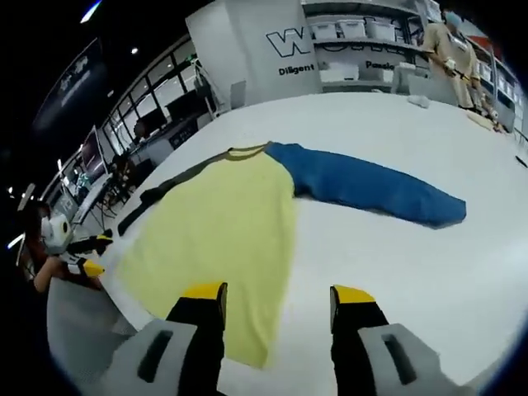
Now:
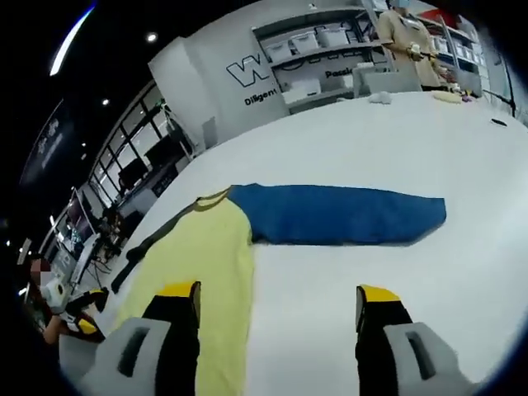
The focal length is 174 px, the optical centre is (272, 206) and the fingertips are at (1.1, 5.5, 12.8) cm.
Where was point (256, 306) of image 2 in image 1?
[297, 258]
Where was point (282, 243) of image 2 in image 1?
[328, 201]
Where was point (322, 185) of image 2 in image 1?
[364, 159]
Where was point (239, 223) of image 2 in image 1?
[280, 176]
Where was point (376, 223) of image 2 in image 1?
[411, 204]
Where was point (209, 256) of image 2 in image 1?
[243, 204]
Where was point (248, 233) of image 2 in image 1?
[291, 187]
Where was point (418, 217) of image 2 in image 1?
[444, 209]
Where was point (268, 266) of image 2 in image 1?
[312, 222]
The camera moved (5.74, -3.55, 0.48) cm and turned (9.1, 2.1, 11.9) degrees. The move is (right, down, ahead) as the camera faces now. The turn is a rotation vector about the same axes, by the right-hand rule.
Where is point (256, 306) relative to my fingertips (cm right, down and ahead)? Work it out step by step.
In image 1: (297, 258)
Lens distortion: too large to triangulate
Depth by eye ≈ 18.5 cm
Right of the camera ≈ -2.0 cm
Down from the camera ≈ 12.1 cm
Offset = (right, down, depth) − fingertips = (-2.0, 12.1, 18.5) − (1.1, 5.5, 12.8) = (-3.1, 6.6, 5.7) cm
Would the fingertips close on that exact spot? no
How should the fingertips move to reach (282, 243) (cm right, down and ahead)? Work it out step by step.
In image 1: (328, 201)
Lens distortion: small
Corrected for the turn = (328, 201) rotated by (-9.1, -2.1, -11.9) degrees = (322, 218)
Disparity in x = 322 − 282 = 40 px
Pixels from centre = 322 − 272 = 50 px
Depth = (focal length × move right − pixels from centre × move ahead) / disparity = (174 × 5.74 − 50 × 0.48) / 40 = (998.76 − 24) / 40 = 974.76 / 40 = 24.4 cm
Right of the camera = (x − centre x) × depth / focal length = (282 − 272) × 24.4 / 174 = 1.4 cm
Down from the camera = (y − centre y) × depth / focal length = (243 − 206) × 24.4 / 174 = 5.2 cm
Offset = (right, down, depth) − fingertips = (1.4, 5.2, 24.4) − (1.1, 5.5, 12.8) = (0.3, -0.3, 11.6) cm
Would the fingertips close on that exact spot? no
